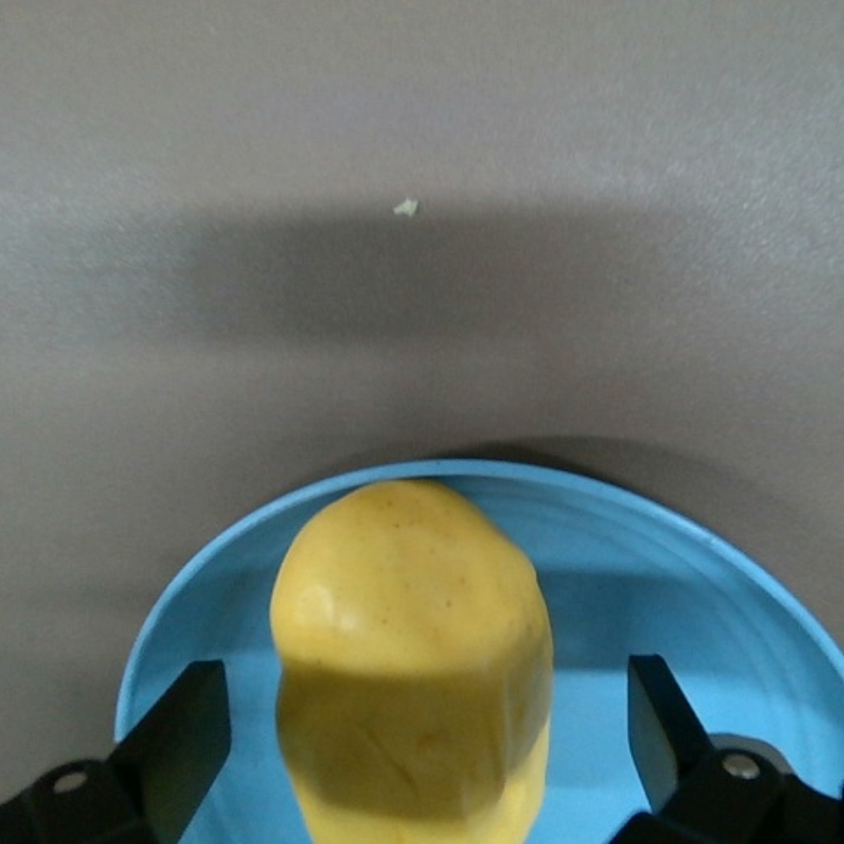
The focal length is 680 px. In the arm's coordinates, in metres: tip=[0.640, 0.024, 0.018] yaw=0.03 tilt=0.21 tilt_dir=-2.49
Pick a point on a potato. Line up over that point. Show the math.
Potato: pixel (414, 651)
Where the gripper would land: (429, 672)
Gap right in the image ≈ 0.006 m, ignoring height (the point only appears left of the landing spot because of the viewpoint)
Gap up in the image ≈ 0.026 m
Image right, in the arm's axes = (cos(yaw), sin(yaw)) = (cos(0.03), sin(0.03)) = (1.000, 0.030)
Image up, in the arm's axes = (-sin(yaw), cos(yaw)) = (-0.030, 1.000)
Move = gap right × image right + gap up × image up = 0.006 × (1.000, 0.030) + 0.026 × (-0.030, 1.000) = (0.005, 0.026) m
Goal = tip + move = (0.640, 0.024) + (0.005, 0.026) = (0.645, 0.050) m
Distance to move = √(0.005² + 0.026²) = 0.026 m
Lined up before moving (within 0.02 m)? 0.026 ≥ 0.02, so no
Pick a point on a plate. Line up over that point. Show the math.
Plate: pixel (735, 618)
Where the gripper would land: (429, 672)
Gap right in the image ≈ 0.072 m
Gap up in the image ≈ 0.014 m
Image right, in the arm's axes = (cos(yaw), sin(yaw)) = (cos(0.03), sin(0.03)) = (1.000, 0.030)
Image up, in the arm's axes = (-sin(yaw), cos(yaw)) = (-0.030, 1.000)
Move = gap right × image right + gap up × image up = 0.072 × (1.000, 0.030) + 0.014 × (-0.030, 1.000) = (0.072, 0.016) m
Goal = tip + move = (0.640, 0.024) + (0.072, 0.016) = (0.712, 0.040) m
Distance to move = √(0.072² + 0.016²) = 0.074 m
Lined up before moving (within 0.02 m)? 0.074 ≥ 0.02, so no
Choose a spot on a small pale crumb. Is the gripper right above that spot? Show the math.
Small pale crumb: pixel (407, 208)
Where the gripper would land: (429, 672)
Gap right in the image ≈ -0.007 m
Gap up in the image ≈ 0.108 m
Image right, in the arm's axes = (cos(yaw), sin(yaw)) = (cos(0.03), sin(0.03)) = (1.000, 0.030)
Image up, in the arm's axes = (-sin(yaw), cos(yaw)) = (-0.030, 1.000)
Move = gap right × image right + gap up × image up = -0.007 × (1.000, 0.030) + 0.108 × (-0.030, 1.000) = (-0.010, 0.108) m
Goal = tip + move = (0.640, 0.024) + (-0.010, 0.108) = (0.630, 0.132) m
Distance to move = √((-0.010)² + 0.108²) = 0.108 m
Lined up (within 0.02 m)? 0.108 ≥ 0.02, so no
